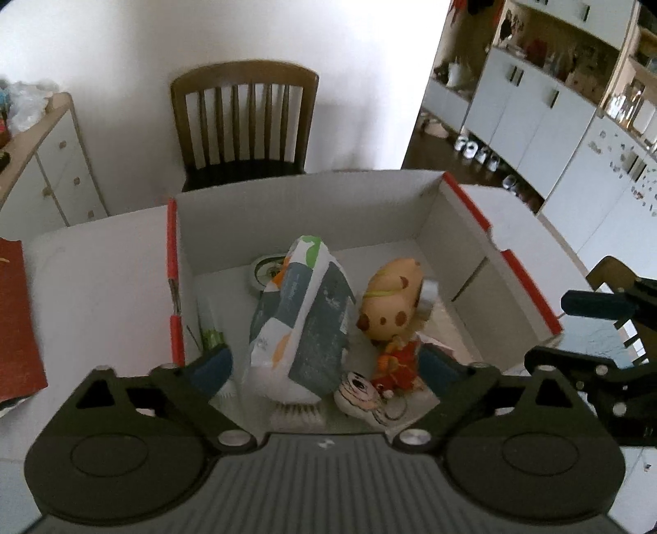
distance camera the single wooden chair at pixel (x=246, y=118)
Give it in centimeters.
Roughly 90.6 cm.
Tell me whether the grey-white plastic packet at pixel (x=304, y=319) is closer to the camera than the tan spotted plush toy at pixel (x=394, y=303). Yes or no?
Yes.
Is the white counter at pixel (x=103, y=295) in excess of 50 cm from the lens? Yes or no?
No.
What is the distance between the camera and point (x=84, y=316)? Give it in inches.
Roughly 10.1 in.
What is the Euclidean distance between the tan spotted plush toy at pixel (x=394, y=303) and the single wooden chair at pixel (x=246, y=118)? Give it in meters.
Roughly 0.911 m.
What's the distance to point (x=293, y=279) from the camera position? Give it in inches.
Roughly 7.7 in.
